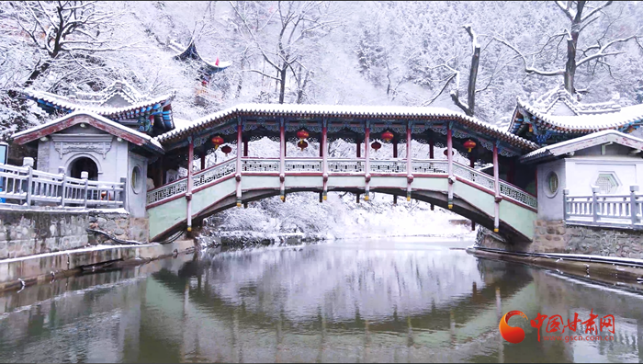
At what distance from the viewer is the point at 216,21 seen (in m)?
39.7

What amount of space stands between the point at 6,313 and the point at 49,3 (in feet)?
64.3

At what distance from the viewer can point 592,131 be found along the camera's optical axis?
48.2ft

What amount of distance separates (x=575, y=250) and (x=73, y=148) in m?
15.1

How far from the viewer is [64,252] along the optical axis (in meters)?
11.0

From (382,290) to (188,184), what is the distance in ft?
24.8

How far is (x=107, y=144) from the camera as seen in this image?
45.6ft

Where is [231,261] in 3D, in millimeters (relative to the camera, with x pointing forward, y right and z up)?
(16516, -3187, -2798)

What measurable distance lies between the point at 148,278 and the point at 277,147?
63.2 feet

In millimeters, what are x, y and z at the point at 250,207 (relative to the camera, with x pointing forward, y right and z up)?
(27156, -4123, -1463)

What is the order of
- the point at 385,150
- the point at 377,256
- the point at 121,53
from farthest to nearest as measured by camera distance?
the point at 385,150 → the point at 121,53 → the point at 377,256

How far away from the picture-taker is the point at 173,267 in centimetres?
1419

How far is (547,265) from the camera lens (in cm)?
1432

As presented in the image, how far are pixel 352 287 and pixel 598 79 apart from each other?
33.3 meters

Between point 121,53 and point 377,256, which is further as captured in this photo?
point 121,53

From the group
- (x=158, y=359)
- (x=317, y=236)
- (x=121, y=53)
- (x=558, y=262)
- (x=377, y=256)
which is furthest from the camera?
(x=317, y=236)

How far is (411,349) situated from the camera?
18.2ft

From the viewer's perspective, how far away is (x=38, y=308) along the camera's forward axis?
774cm

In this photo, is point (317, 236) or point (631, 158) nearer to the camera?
point (631, 158)

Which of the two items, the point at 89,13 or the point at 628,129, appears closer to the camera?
the point at 628,129

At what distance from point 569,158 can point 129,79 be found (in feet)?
64.7

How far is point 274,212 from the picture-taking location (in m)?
29.2

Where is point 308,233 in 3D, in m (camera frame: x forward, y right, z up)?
(30.25, -0.86, -3.29)
